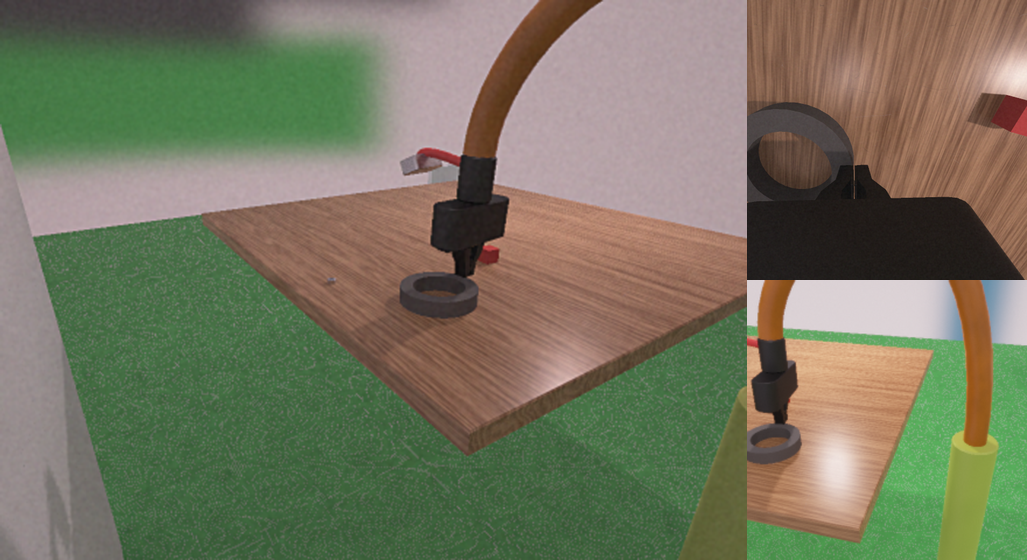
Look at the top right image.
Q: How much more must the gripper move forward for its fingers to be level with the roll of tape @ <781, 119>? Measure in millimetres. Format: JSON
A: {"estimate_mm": 6}
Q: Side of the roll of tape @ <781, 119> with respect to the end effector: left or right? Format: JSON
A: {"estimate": "left"}
